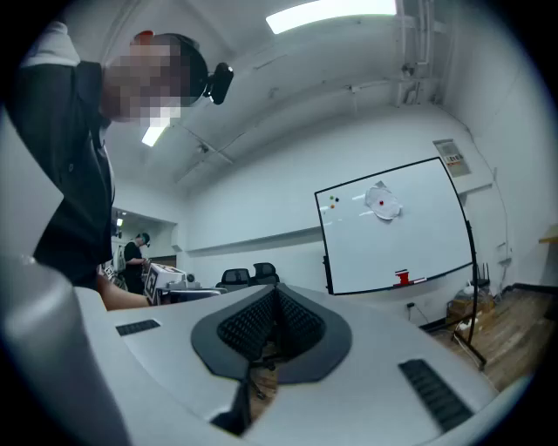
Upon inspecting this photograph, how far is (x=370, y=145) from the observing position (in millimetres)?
1372

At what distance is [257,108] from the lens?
1622mm

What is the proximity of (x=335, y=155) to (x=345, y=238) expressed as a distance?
1183 millimetres

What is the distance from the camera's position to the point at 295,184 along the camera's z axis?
1726 mm

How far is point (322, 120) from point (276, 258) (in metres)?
2.19

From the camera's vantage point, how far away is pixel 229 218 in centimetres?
213.5

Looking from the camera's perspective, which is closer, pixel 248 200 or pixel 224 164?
pixel 248 200

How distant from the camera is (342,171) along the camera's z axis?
1.49m

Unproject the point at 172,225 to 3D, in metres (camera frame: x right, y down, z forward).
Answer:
(-2.683, 0.108, 2.816)

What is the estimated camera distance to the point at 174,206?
2668mm

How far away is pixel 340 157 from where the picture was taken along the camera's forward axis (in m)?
1.53

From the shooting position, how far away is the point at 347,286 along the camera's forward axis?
898 millimetres

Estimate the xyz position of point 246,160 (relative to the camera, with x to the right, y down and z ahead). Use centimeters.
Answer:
(-58.1, -110.7, 225.6)

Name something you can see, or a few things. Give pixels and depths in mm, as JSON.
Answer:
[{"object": "whiteboard", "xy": [398, 234], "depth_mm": 768}]

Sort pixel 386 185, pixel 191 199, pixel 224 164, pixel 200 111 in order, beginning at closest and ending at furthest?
pixel 386 185, pixel 200 111, pixel 224 164, pixel 191 199

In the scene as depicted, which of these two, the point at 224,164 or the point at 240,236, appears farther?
the point at 224,164

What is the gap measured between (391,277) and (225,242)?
7.071 ft

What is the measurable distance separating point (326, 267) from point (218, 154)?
8.018 feet
